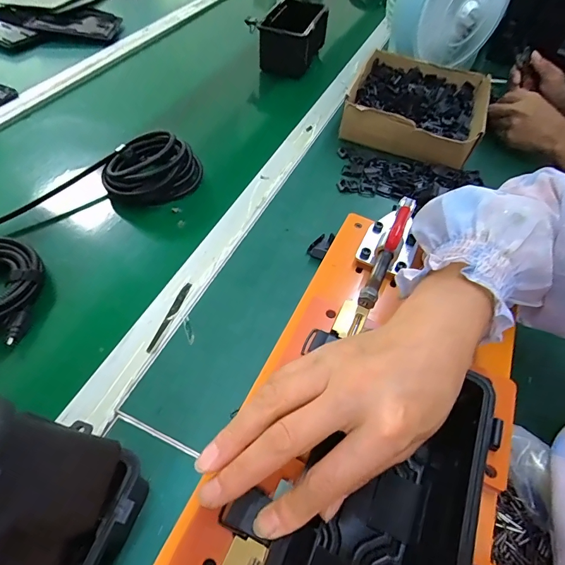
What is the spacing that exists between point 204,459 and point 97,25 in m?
0.911

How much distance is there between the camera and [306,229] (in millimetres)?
501

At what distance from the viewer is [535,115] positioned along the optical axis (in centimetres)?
58.3

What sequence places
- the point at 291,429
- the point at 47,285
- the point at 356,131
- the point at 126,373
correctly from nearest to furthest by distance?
1. the point at 291,429
2. the point at 126,373
3. the point at 47,285
4. the point at 356,131

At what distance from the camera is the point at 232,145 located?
0.905m

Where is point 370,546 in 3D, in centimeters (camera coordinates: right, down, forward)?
(6.2, 18.5, 26.3)

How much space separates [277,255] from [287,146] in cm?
21.9

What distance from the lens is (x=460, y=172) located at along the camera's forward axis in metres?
0.561

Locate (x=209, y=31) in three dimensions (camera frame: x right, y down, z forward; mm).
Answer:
(-137, -473, 708)

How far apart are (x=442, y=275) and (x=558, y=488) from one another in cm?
16.8

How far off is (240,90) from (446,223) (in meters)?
0.634

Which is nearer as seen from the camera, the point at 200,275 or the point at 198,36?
the point at 200,275

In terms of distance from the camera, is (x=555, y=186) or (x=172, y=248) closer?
(x=555, y=186)

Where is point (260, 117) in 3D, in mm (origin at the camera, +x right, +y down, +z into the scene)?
(-50, -367, 835)

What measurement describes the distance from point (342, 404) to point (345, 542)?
14.0cm

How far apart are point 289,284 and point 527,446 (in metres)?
0.274

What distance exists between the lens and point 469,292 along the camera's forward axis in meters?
0.258

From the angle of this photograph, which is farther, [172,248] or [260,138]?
[260,138]

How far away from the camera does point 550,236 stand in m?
0.286

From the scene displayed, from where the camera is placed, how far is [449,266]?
0.275 metres

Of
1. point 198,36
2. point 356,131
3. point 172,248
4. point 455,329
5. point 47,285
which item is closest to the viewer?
point 455,329

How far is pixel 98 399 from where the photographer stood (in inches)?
13.49

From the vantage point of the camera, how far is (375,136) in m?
0.582
